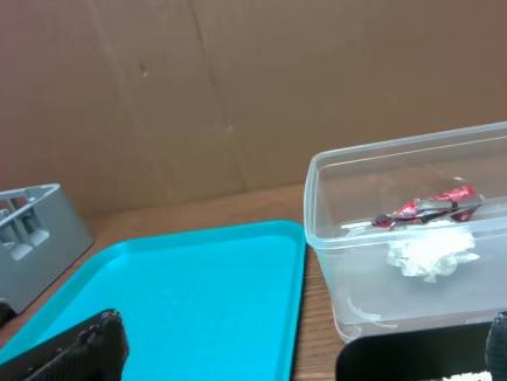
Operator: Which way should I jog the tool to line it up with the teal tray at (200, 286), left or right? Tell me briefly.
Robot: It's left for the teal tray.
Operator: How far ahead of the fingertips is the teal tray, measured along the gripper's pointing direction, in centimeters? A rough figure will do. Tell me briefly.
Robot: 28 centimetres forward.
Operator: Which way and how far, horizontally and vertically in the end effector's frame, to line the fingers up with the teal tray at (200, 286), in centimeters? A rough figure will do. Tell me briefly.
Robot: The gripper should go 12 centimetres left and 21 centimetres down.
